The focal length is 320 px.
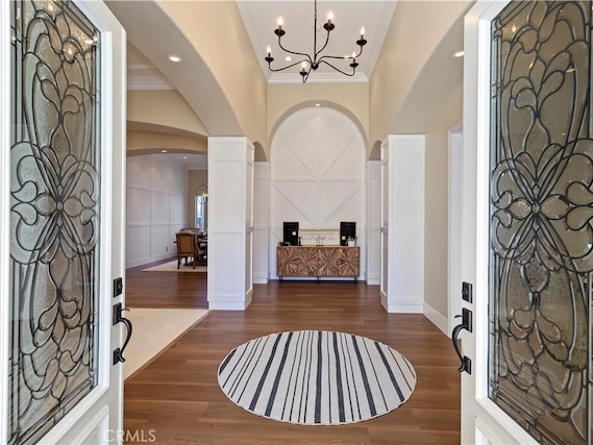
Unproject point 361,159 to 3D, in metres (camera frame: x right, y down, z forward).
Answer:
(1.43, -1.38, 6.93)

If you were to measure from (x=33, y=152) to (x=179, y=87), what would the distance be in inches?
114

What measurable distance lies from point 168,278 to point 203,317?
10.9 feet

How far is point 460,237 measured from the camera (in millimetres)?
3675

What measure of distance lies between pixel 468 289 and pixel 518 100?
69cm

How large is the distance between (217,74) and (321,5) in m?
1.76

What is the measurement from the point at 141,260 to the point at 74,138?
9237 millimetres

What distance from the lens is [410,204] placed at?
467cm

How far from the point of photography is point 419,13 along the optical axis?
9.55 ft

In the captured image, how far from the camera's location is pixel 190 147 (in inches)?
281

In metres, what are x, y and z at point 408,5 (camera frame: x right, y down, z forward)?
(1.18, -2.29, 3.32)

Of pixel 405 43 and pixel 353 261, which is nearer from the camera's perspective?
pixel 405 43

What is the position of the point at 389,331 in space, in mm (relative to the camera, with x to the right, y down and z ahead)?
(1150, 1354, 3889)

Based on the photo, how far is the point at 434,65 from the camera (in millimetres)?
2690

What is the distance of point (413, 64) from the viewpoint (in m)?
3.11

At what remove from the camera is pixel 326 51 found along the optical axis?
16.7ft

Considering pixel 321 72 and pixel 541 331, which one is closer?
pixel 541 331

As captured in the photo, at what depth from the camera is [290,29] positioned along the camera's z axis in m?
4.52

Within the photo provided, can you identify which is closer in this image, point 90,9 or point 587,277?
point 587,277

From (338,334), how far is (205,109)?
3.23 meters

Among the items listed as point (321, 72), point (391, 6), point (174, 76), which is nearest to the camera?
point (174, 76)

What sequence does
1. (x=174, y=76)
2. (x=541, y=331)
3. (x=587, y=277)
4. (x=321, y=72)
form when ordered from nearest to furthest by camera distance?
(x=587, y=277), (x=541, y=331), (x=174, y=76), (x=321, y=72)

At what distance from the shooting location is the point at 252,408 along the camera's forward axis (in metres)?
2.33
